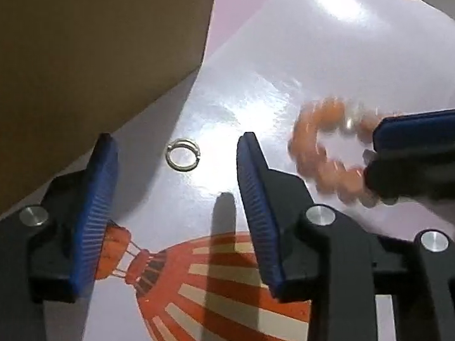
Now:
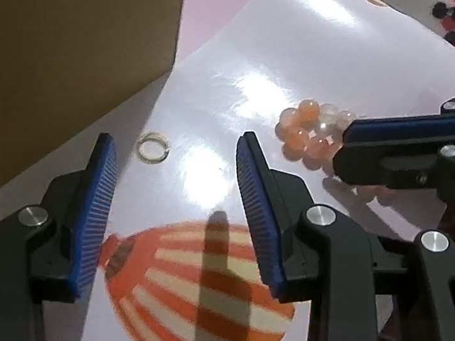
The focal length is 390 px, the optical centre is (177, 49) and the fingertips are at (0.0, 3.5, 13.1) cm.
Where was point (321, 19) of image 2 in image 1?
[349, 12]
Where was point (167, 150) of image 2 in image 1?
[198, 157]
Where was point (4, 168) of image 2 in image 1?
[24, 177]
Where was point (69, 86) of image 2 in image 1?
[95, 89]
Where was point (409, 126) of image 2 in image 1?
[444, 121]
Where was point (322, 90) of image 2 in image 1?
[350, 86]
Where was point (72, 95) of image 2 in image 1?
[94, 95]
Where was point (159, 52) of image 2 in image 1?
[187, 49]
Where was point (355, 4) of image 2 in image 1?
out of view
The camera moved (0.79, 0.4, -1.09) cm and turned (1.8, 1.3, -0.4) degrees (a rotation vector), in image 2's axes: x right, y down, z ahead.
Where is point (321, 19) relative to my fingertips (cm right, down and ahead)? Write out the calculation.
In image 1: (349, 12)
Lens distortion: too large to triangulate
Depth ≈ 19.6 cm
Right of the camera ≈ 7.6 cm
Down from the camera ≈ -1.6 cm
Offset = (right, down, depth) - fingertips = (7.6, -1.6, 19.6) - (0.0, 3.5, 13.1) = (7.6, -5.1, 6.5) cm
Would the fingertips close on that exact spot? no
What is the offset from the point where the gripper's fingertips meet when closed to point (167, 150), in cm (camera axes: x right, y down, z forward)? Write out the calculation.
In image 1: (198, 157)
Lens distortion: small
Without the rotation = (198, 157) rotated by (-1.8, -1.3, 0.4) degrees = (188, 170)
Disparity in x = 188 - 167 = 21 px
Pixels from centre = 188 - 177 = 11 px
Depth = (focal length × move right - pixels from centre × move ahead) / disparity = (390 × 0.79 - 11 × (-1.09)) / 21 = (308.1 - (-11.99)) / 21 = 320.09 / 21 = 15.2 cm
Right of the camera = (x - centre x) × depth / focal length = (167 - 177) × 15.2 / 390 = -0.4 cm
Down from the camera = (y - centre y) × depth / focal length = (150 - 49) × 15.2 / 390 = 3.9 cm
Offset = (right, down, depth) - fingertips = (-0.4, 3.9, 15.2) - (0.0, 3.5, 13.1) = (-0.4, 0.4, 2.1) cm
Would the fingertips close on that exact spot? no
